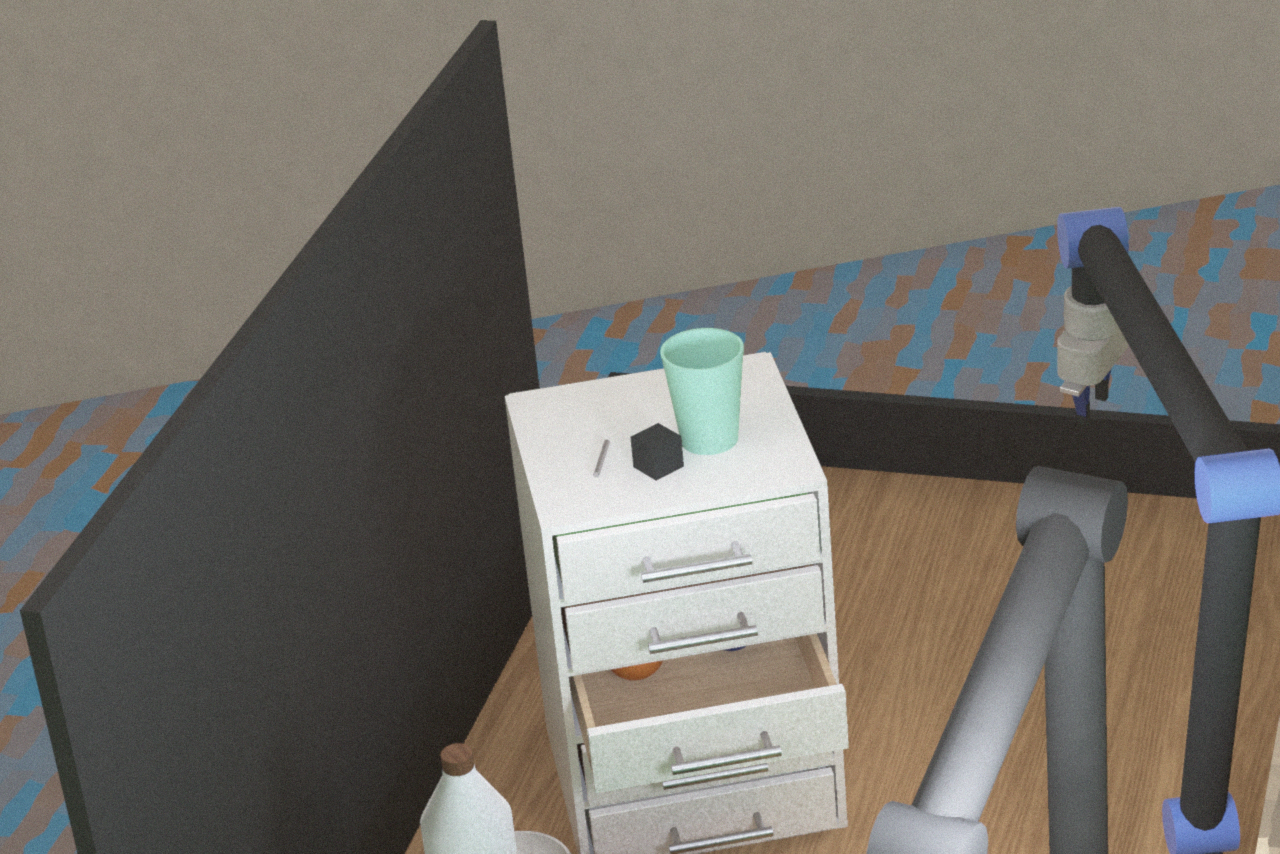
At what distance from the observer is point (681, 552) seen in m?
2.894

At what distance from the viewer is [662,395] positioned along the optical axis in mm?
3059

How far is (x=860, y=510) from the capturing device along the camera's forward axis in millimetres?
3633

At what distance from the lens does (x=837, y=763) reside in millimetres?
3078

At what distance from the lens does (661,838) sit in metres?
3.072

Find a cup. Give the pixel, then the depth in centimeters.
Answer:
(705,387), 290.1 centimeters

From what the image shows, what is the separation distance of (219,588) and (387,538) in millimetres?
448

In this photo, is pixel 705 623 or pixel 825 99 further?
pixel 825 99

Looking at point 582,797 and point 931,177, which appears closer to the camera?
point 582,797

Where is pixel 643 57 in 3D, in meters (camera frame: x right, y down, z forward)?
(0.007, -0.715, 5.716)

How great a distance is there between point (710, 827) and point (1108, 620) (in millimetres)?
598

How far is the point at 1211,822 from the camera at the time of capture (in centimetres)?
285.5

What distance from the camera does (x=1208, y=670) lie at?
8.877ft

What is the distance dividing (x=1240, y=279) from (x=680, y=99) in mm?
1167

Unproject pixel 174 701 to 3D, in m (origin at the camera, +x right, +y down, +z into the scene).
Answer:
(-0.445, 0.263, 2.824)

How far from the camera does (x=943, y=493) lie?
143.70 inches

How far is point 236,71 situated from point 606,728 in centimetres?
292.4

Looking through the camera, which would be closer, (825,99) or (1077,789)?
(1077,789)
